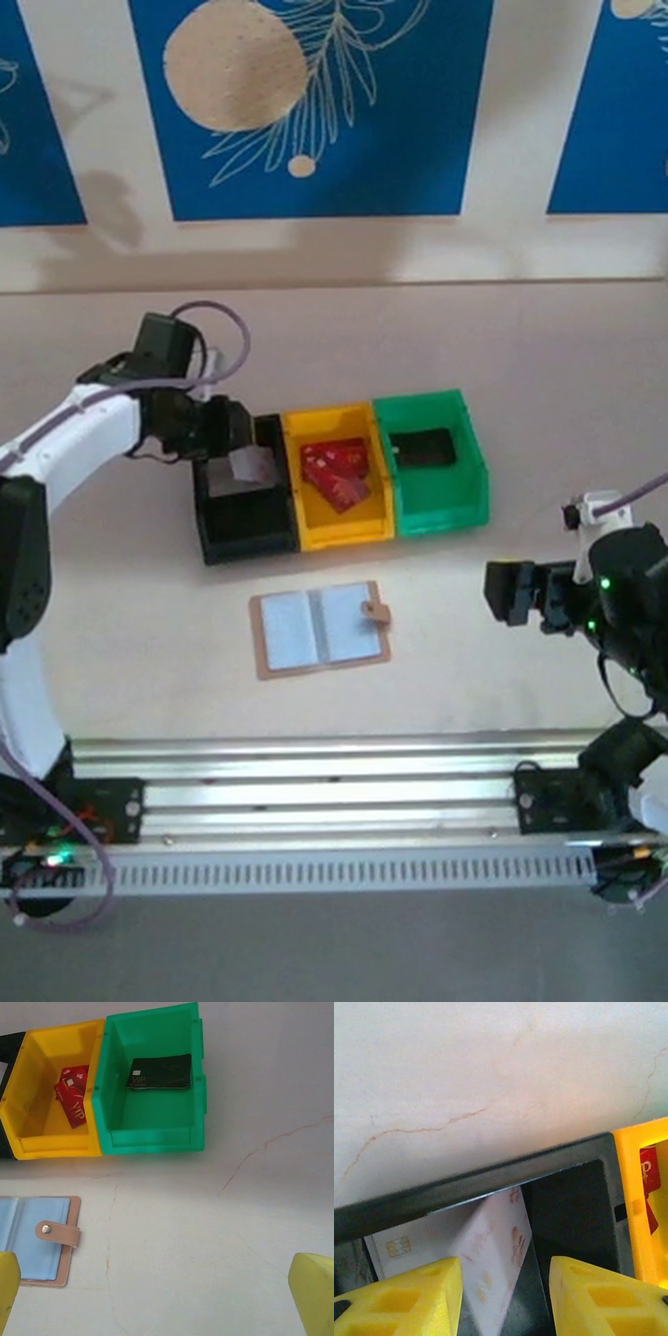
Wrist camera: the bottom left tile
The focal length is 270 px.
(1) Before approaching the black card at (x=160, y=1072), how far must I move horizontally and vertically to be lined up in mm?
Solution: right: 9 millimetres / up: 21 millimetres
(2) Are your fingers closer to the card holder at (x=16, y=1238) or the green bin at (x=152, y=1137)?
Solution: the green bin
(3) Sideways distance, fingertips to the dark red card at (x=73, y=1092) in mm?
Solution: left: 116 millimetres
(4) How far would the fingers have to move in a straight line to touch the yellow bin at (x=54, y=1145) in mm?
Solution: 269 millimetres
(5) How far must I push the gripper forward so the fingertips line up with the black card at (x=160, y=1072) in mm?
Solution: 332 millimetres
(6) How far ahead, along the approach direction, is the dark red card at (x=73, y=1092) from the gripper fingers in mm?
Solution: 334 millimetres
